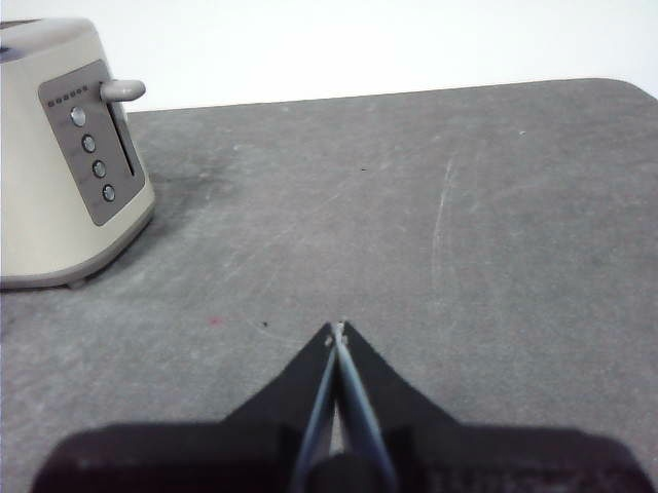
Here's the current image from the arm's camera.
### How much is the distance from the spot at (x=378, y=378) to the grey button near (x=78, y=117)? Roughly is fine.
333 mm

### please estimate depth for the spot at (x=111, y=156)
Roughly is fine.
372 mm

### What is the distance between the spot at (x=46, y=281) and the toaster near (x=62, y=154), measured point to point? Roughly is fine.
100 mm

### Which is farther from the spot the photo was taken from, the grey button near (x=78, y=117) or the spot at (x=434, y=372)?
the grey button near (x=78, y=117)

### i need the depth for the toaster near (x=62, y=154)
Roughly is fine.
326 mm

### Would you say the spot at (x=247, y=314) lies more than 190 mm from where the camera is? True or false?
true

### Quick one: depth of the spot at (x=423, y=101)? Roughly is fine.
682 mm

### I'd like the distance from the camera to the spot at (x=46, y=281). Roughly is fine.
355 mm

